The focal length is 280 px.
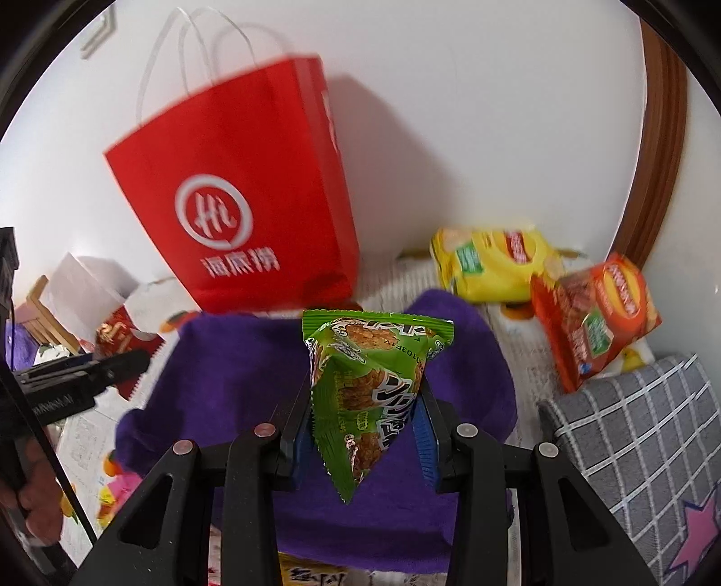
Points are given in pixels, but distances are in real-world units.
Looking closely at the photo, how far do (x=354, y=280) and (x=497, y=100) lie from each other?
0.290m

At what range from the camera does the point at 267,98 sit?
15.2 cm

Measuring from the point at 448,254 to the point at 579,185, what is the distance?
25.1 cm

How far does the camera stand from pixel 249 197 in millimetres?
215

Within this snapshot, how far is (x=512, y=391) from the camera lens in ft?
0.587

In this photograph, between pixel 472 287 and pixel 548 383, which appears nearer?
pixel 548 383

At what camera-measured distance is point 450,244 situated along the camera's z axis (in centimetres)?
30.9

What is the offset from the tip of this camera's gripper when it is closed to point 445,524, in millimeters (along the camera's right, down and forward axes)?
(56, 119, 18)

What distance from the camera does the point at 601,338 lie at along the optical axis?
200 millimetres

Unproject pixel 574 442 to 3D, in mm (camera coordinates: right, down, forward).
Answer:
(162, 105, 150)

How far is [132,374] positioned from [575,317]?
372mm

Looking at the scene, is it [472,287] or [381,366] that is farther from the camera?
[472,287]

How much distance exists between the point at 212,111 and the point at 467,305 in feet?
0.928

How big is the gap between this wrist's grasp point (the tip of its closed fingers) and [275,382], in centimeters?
16.6

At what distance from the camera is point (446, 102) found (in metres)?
0.242

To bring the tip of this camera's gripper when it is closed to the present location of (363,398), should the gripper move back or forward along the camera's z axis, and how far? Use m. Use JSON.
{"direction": "back", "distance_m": 0.032}

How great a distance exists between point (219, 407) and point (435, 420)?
0.250 m

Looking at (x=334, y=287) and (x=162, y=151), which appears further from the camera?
(x=334, y=287)

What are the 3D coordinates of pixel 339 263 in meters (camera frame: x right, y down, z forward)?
(-0.028, -0.045, 0.281)

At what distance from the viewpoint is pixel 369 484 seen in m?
0.187

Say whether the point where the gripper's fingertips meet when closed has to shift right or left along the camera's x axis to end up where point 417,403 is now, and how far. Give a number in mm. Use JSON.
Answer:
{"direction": "right", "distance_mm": 19}

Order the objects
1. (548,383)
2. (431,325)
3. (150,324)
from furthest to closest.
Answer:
(150,324) > (548,383) > (431,325)

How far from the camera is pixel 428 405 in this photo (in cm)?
9.2

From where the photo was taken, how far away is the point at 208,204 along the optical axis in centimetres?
21.7

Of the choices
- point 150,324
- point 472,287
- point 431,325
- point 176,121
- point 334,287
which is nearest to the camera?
point 431,325

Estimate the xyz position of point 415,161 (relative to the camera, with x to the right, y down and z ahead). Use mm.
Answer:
(61, -178, 302)

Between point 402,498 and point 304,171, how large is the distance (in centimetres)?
26.9
